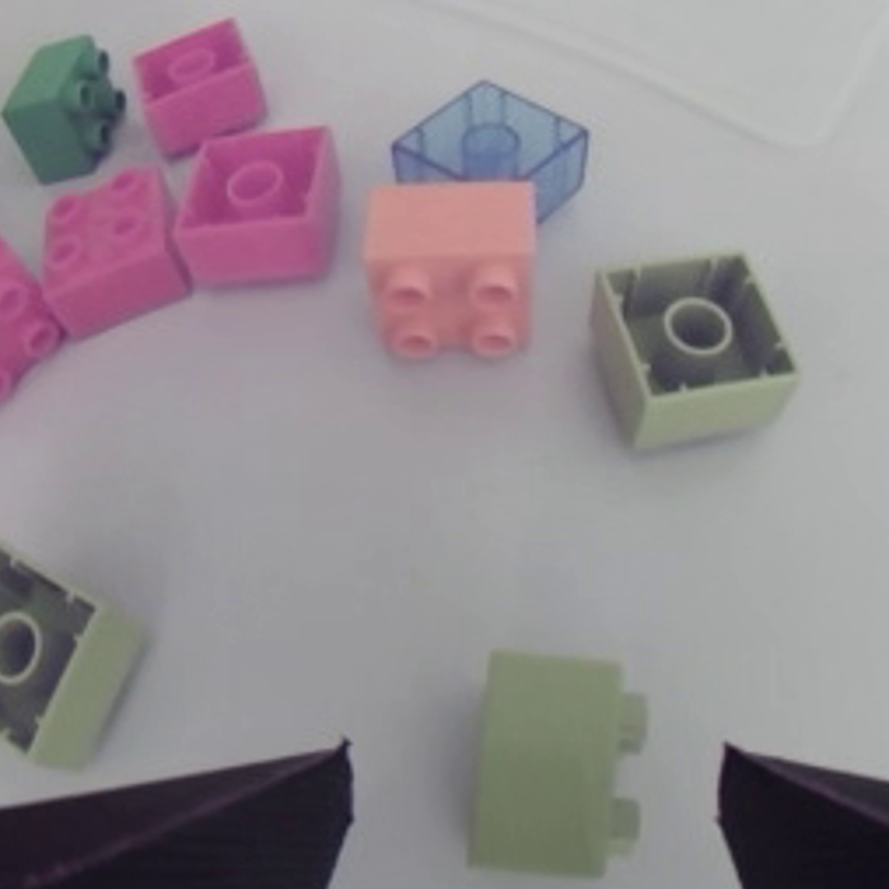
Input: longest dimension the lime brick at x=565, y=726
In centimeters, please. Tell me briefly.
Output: Roughly 3.1 cm.
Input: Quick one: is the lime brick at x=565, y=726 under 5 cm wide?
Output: Yes.
